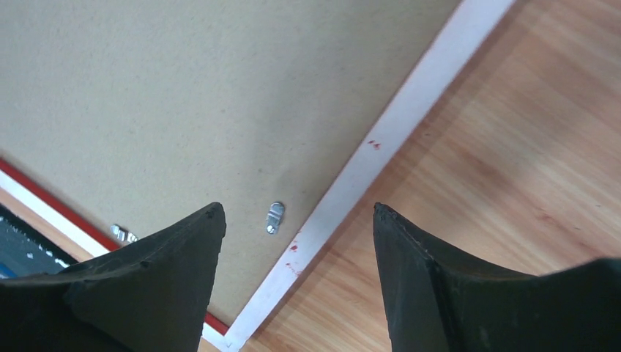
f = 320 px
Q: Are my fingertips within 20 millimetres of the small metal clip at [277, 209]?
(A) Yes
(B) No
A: B
